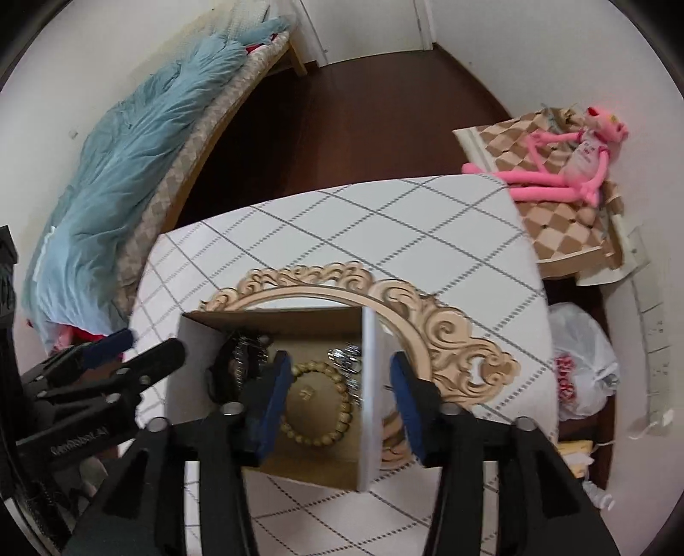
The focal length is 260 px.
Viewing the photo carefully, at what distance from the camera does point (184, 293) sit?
32.3cm

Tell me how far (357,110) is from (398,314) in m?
1.30

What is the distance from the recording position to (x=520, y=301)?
0.659 ft

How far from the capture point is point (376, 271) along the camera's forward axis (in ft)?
0.83

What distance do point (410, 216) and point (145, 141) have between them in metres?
0.68

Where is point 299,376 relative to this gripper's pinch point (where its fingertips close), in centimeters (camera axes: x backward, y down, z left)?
(-10.3, 4.2, 3.8)

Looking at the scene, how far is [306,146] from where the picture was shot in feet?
3.61

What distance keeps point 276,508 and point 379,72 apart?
79.85 inches

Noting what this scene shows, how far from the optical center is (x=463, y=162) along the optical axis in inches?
32.72

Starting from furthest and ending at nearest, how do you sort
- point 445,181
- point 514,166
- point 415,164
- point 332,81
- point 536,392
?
point 332,81, point 415,164, point 514,166, point 445,181, point 536,392

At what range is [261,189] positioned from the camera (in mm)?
1057

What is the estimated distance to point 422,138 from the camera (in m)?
0.93

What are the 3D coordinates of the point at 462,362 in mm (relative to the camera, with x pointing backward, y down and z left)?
(-199, 60, -103)

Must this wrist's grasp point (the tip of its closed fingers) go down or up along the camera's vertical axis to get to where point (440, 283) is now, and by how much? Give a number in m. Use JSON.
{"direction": "up", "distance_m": 0.043}

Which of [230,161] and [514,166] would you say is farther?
[230,161]

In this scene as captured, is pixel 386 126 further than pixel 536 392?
Yes

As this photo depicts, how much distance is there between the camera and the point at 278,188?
102.6 cm

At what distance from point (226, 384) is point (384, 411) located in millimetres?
152

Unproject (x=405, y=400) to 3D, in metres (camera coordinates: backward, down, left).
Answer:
(-0.095, 0.043, -0.026)

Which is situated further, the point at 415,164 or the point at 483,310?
the point at 415,164

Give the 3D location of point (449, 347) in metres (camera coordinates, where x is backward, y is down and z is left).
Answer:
(-0.208, 0.048, -0.094)

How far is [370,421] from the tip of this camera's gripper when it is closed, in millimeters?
44

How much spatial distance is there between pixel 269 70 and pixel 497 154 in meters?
2.09

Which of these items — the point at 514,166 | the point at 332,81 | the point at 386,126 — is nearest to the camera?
the point at 514,166

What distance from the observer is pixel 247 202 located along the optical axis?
1051 mm

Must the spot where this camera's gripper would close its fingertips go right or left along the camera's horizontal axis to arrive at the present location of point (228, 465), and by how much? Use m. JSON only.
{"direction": "left", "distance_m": 0.032}

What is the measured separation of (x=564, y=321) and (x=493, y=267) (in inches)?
17.52
